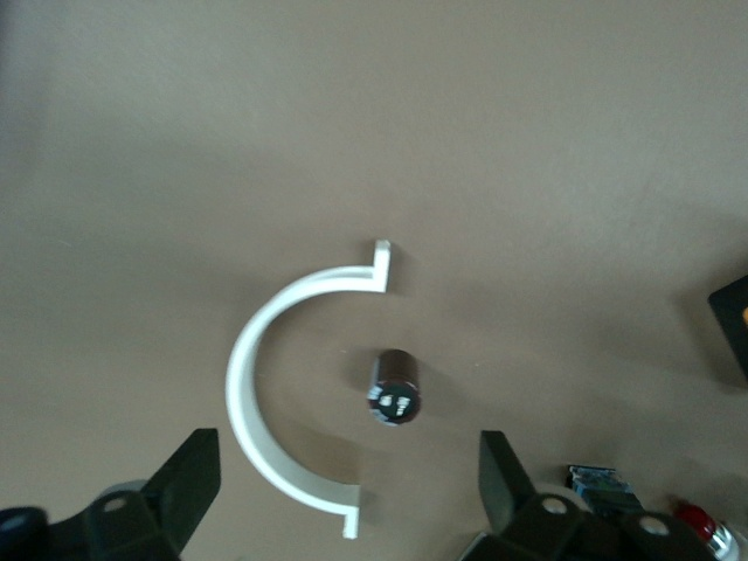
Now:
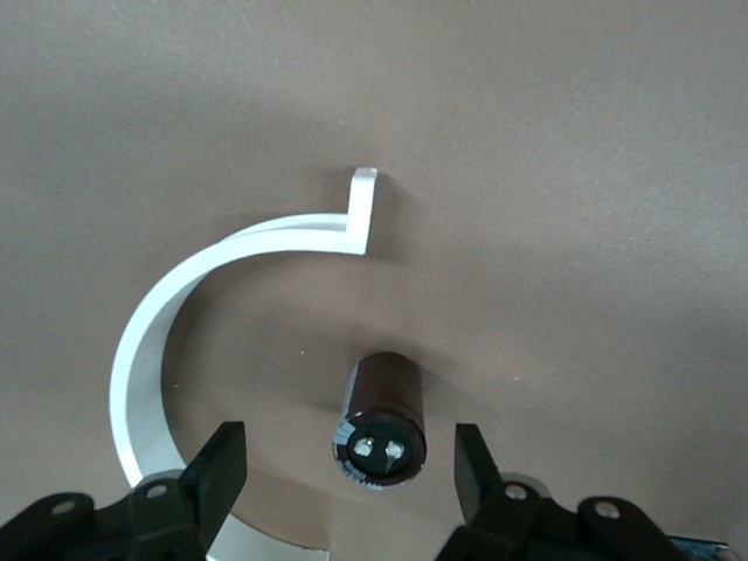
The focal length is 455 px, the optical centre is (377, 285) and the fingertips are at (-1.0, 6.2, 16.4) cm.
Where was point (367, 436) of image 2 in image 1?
[387, 394]
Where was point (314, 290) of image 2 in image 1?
[351, 313]
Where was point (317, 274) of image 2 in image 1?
[353, 303]
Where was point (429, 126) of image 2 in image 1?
[420, 215]
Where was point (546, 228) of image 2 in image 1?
[490, 273]
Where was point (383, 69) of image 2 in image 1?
[392, 183]
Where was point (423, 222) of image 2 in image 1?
[417, 271]
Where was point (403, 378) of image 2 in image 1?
[407, 364]
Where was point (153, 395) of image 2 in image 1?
[250, 381]
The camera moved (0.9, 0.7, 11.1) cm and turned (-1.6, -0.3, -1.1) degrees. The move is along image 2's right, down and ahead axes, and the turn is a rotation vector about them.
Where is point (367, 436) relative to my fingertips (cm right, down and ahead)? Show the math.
Match in image 1: (387, 394)
Lens distortion: small
With the camera's turn undone = (387, 394) rotated by (1.6, 0.3, 1.1) degrees = (387, 381)
Parallax in y = 381 − 436 = -55 px
Pixels from centre = 381 − 285 = 96 px
Depth = (focal length × move down − pixels from centre × move ahead) ÷ parallax = (455 × 0.7 − 96 × 11.1) ÷ (-55) = (318.5 − 1065.6) ÷ (-55) = -747.1 ÷ (-55) = 13.6 cm
Right of the camera = (x − centre x) × depth ÷ focal length = (367 − 377) × 13.6 ÷ 455 = -0.3 cm
Down from the camera = (y − centre y) × depth ÷ focal length = (436 − 285) × 13.6 ÷ 455 = 4.5 cm
Offset = (right, down, depth) − fingertips = (-0.3, 4.5, 13.6) − (-1.0, 6.2, 16.4) = (0.7, -1.7, -2.8) cm
Between the fingers? no
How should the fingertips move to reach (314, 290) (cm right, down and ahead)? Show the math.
Match in image 1: (351, 313)
Lens distortion: small
With the camera's turn undone = (351, 313) rotated by (1.6, 0.3, 1.1) degrees = (353, 300)
Parallax in x = 353 − 314 = 39 px
Pixels from centre = 353 − 377 = -24 px
Depth = (focal length × move right − pixels from centre × move ahead) ÷ parallax = (455 × 0.9 − (-24) × 11.1) ÷ 39 = (409.5 − (-266.4)) ÷ 39 = 675.9 ÷ 39 = 17.3 cm
Right of the camera = (x − centre x) × depth ÷ focal length = (314 − 377) × 17.3 ÷ 455 = -2.4 cm
Down from the camera = (y − centre y) × depth ÷ focal length = (290 − 285) × 17.3 ÷ 455 = 0.2 cm
Offset = (right, down, depth) − fingertips = (-2.4, 0.2, 17.3) − (-1.0, 6.2, 16.4) = (-1.4, -6.0, 0.9) cm
Between the fingers? no
